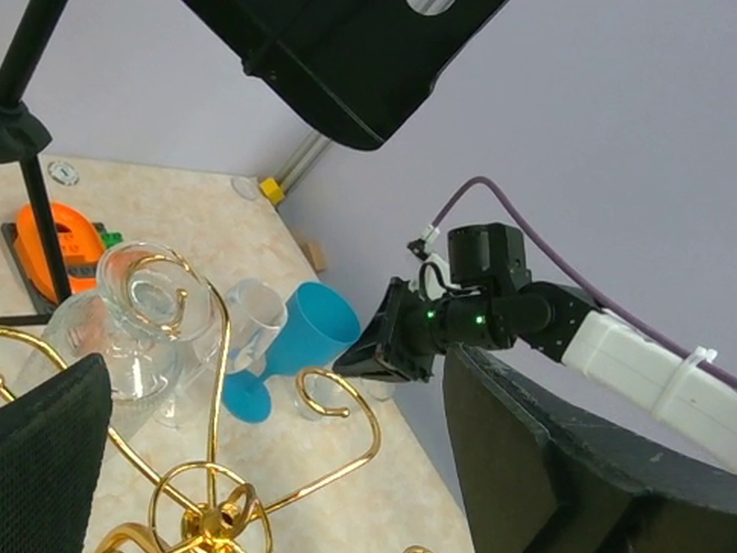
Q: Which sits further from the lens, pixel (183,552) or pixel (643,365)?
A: pixel (643,365)
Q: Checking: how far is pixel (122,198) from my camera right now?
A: 0.838 metres
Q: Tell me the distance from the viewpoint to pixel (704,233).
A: 0.799 metres
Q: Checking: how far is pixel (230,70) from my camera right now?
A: 0.869 metres
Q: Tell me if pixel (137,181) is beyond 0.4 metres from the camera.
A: yes
